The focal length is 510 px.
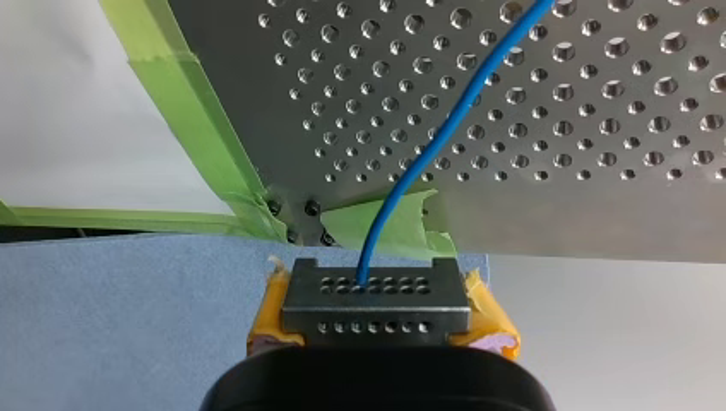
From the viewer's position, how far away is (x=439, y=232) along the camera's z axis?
332mm

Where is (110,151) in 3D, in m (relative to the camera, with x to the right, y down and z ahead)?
(-0.176, -0.047, 0.358)

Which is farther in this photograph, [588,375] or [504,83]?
[588,375]

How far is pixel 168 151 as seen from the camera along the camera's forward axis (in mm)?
342

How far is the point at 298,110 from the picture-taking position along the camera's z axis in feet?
0.93

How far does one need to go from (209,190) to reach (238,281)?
110 mm

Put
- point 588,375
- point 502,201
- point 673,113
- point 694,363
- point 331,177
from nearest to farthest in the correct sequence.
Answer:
point 673,113
point 502,201
point 331,177
point 694,363
point 588,375

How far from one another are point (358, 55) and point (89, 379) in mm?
505

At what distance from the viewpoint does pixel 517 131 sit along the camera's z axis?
0.26 meters

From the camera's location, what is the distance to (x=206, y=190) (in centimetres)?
36.7

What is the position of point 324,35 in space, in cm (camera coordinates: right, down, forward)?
(-1.9, -8.7, 24.2)

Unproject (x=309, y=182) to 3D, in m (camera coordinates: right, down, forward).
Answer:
(-0.036, -0.024, 0.326)

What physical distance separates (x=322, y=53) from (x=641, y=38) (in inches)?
5.47

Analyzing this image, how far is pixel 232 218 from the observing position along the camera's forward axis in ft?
1.28

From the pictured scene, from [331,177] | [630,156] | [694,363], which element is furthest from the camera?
[694,363]

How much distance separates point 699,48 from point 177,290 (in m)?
0.42

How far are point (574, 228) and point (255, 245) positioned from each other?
23.9 cm

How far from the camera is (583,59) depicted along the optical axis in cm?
22.0

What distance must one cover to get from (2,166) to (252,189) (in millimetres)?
225

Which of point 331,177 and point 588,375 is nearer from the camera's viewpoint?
point 331,177

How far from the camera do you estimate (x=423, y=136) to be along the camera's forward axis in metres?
0.27

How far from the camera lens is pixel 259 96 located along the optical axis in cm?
28.3

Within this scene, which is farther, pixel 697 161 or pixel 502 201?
pixel 502 201
